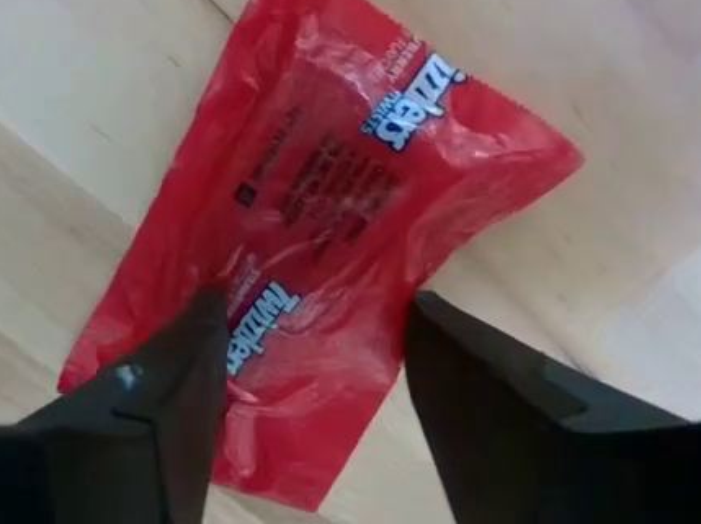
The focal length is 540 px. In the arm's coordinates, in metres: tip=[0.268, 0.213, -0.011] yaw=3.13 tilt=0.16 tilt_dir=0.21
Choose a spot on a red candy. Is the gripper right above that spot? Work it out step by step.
Red candy: at (327, 230)
Going straight down, the gripper lands at: (329, 318)
Gap right in the image ~ 0.000 m
Gap up in the image ~ 0.025 m
Image right, in the arm's axes = (cos(yaw), sin(yaw)) = (cos(3.13), sin(3.13)) = (-1.000, 0.012)
Image up, in the arm's axes = (-sin(yaw), cos(yaw)) = (-0.012, -1.000)
Move = gap right * image right + gap up * image up = 0.000 * (-1.000, 0.012) + 0.025 * (-0.012, -1.000) = (0.000, -0.025) m
Goal = tip + move = (0.268, 0.213) + (0.000, -0.025) = (0.268, 0.188) m
Length of the move = sqrt(0.000**2 + (-0.025)**2) = 0.025 m
Lined up (within 0.02 m)? 0.025 >= 0.02, so no
